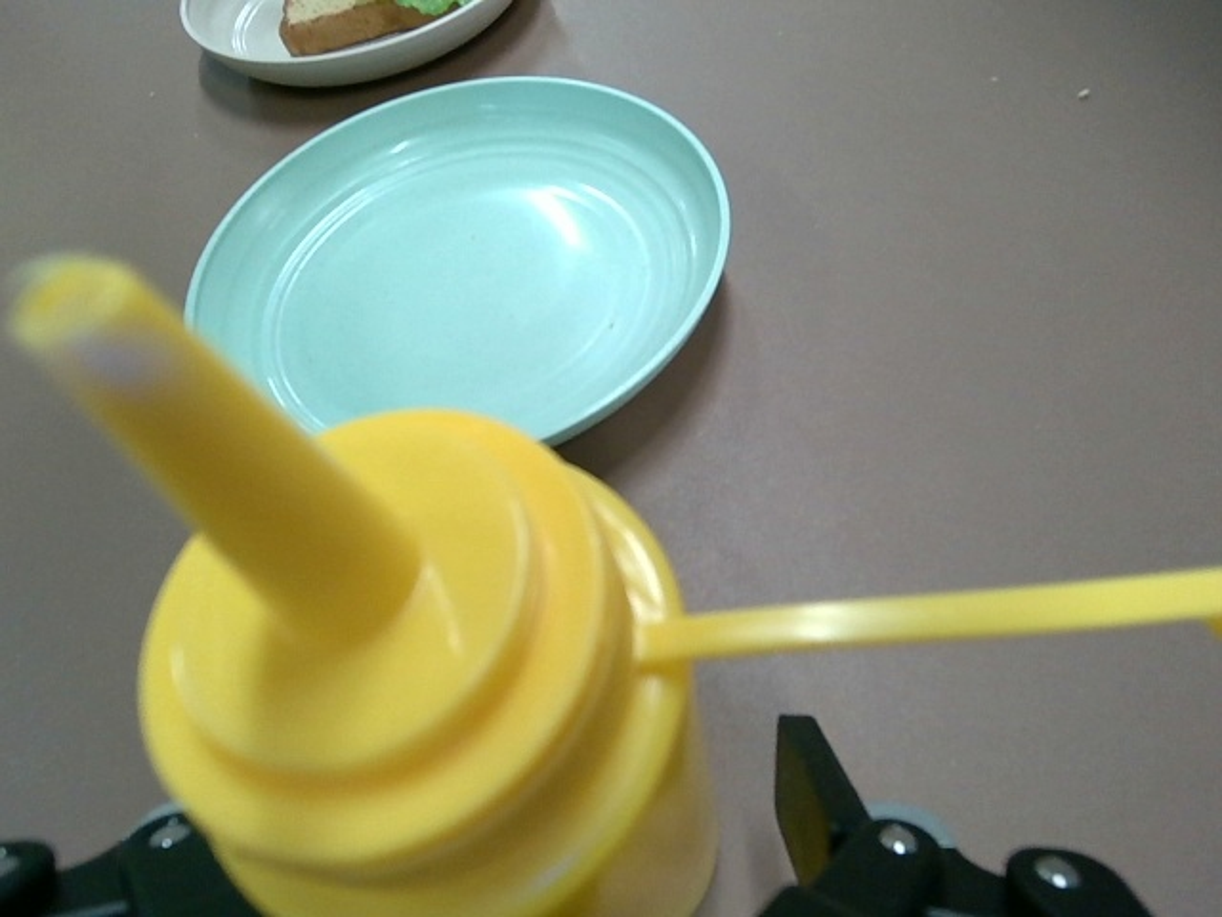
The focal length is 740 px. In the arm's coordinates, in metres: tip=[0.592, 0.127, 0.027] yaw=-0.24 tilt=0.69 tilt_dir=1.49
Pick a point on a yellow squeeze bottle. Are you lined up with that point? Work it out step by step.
Yellow squeeze bottle: pixel (401, 715)
Going straight down, the gripper lands at: (567, 731)
Gap right in the picture ≈ 0.004 m
Gap up in the picture ≈ -0.021 m (measured in the arm's xy plane; from this camera angle, the point appears above the landing spot)
Picture right, in the arm's axes = (cos(yaw), sin(yaw)) = (cos(-0.24), sin(-0.24)) = (0.971, -0.238)
Picture up, in the arm's axes = (-sin(yaw), cos(yaw)) = (0.238, 0.971)
Move = gap right × picture right + gap up × picture up = 0.004 × (0.971, -0.238) + (-0.021) × (0.238, 0.971) = (-0.001, -0.021) m
Target = tip + move = (0.592, 0.127) + (-0.001, -0.021) = (0.591, 0.106) m
Length of the move = √((-0.001)² + (-0.021)²) = 0.021 m
Lined up (within 0.02 m)? 0.021 ≥ 0.02, so no
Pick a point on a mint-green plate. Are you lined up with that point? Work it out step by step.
Mint-green plate: pixel (503, 249)
Going straight down, the gripper lands at: (567, 731)
Gap right in the picture ≈ -0.034 m
Gap up in the picture ≈ 0.190 m
Picture right, in the arm's axes = (cos(yaw), sin(yaw)) = (cos(-0.24), sin(-0.24)) = (0.971, -0.238)
Picture up, in the arm's axes = (-sin(yaw), cos(yaw)) = (0.238, 0.971)
Move = gap right × picture right + gap up × picture up = -0.034 × (0.971, -0.238) + 0.190 × (0.238, 0.971) = (0.012, 0.193) m
Target = tip + move = (0.592, 0.127) + (0.012, 0.193) = (0.604, 0.320) m
Length of the move = √(0.012² + 0.193²) = 0.193 m
Lined up (within 0.02 m)? 0.193 ≥ 0.02, so no
